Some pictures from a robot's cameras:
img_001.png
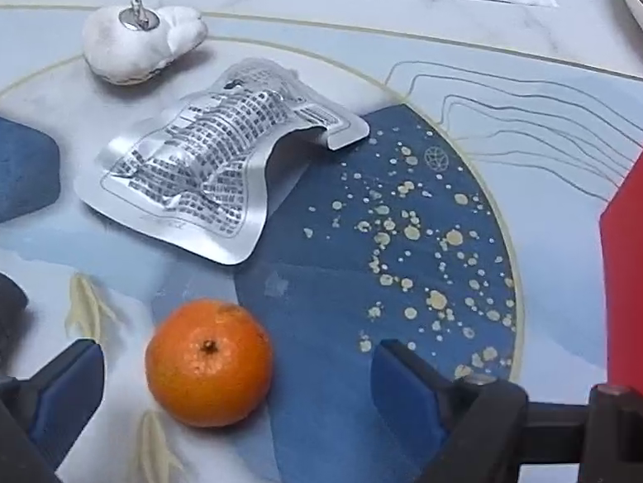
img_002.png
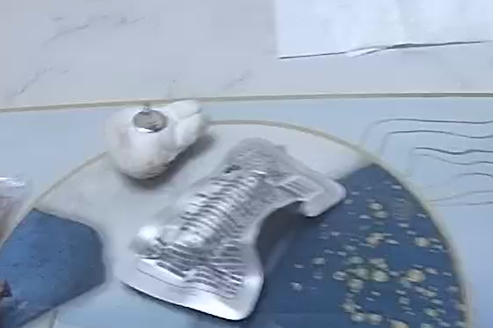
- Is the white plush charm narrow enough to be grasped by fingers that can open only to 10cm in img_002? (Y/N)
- Y
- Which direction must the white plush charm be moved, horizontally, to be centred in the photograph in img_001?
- Right
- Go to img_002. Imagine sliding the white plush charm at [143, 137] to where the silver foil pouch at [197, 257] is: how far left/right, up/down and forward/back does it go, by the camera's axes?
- 3.7cm right, 6.0cm down, 3.6cm back
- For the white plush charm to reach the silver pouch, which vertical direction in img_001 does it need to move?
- Down
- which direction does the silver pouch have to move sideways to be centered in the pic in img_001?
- Right
